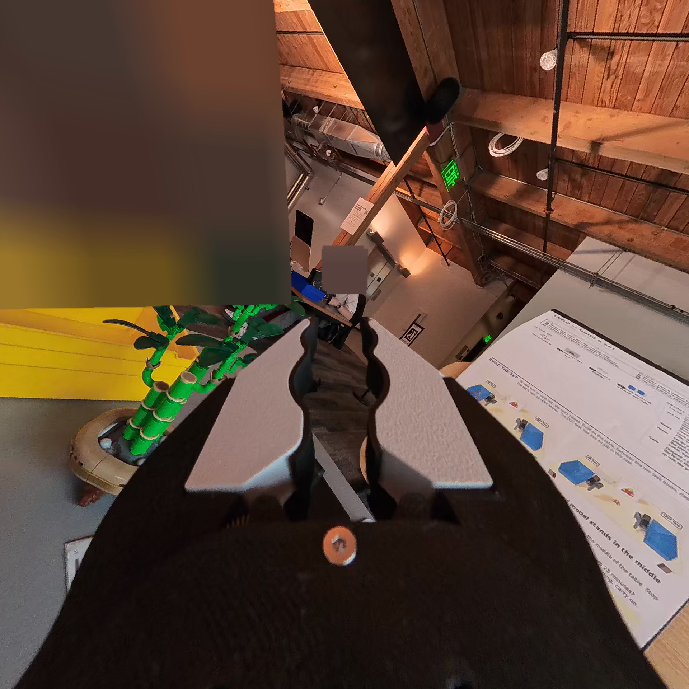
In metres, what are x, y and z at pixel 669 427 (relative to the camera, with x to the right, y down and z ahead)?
(0.376, 0.096, 0.334)

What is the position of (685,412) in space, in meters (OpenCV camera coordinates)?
(0.420, 0.084, 0.356)

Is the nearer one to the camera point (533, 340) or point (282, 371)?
point (282, 371)

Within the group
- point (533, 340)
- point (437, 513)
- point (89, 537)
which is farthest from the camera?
point (533, 340)

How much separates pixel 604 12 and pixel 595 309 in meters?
2.895

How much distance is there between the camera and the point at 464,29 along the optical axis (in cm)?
266.1

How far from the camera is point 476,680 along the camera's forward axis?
3.7 cm

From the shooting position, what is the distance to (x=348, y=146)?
4.491 meters

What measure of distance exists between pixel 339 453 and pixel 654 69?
3.515m

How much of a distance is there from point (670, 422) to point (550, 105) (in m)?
3.636

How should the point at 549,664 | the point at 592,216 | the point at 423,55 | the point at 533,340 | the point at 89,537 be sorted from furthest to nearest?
the point at 592,216
the point at 423,55
the point at 533,340
the point at 89,537
the point at 549,664

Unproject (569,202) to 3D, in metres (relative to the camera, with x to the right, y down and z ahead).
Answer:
(2.757, -1.741, 3.545)

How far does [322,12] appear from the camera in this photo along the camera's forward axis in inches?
83.29

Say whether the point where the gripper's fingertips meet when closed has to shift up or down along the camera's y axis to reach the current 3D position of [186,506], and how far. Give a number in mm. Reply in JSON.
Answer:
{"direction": "down", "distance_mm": 47}

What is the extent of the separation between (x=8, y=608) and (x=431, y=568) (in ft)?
1.071

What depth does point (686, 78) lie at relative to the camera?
195.2cm

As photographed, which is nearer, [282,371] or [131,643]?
[131,643]

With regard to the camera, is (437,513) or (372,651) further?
(437,513)

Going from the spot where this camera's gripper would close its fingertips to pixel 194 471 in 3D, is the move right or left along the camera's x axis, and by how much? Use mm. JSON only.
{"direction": "left", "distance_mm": 33}

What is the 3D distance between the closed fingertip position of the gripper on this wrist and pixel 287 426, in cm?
8.4

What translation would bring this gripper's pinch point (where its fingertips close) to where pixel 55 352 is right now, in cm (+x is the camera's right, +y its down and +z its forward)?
(-30.5, 2.1, 15.3)

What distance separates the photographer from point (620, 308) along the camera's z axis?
3.553 metres

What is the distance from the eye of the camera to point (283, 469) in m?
0.069

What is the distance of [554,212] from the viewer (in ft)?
11.819

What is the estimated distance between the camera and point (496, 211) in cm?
490.0

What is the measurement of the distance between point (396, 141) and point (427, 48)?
750 mm

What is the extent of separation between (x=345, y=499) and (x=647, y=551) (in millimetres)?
398
